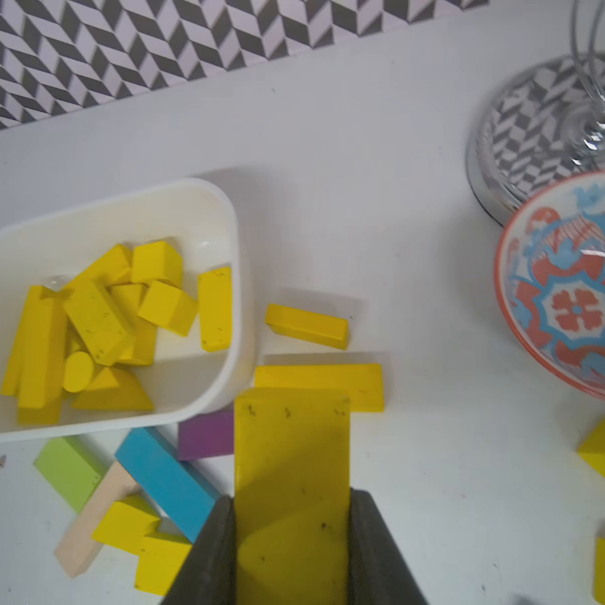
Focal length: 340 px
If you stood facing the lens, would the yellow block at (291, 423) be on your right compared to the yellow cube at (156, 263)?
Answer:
no
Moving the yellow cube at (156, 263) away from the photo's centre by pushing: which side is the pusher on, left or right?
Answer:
right
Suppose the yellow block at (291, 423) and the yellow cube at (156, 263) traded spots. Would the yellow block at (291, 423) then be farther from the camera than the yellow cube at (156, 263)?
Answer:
yes
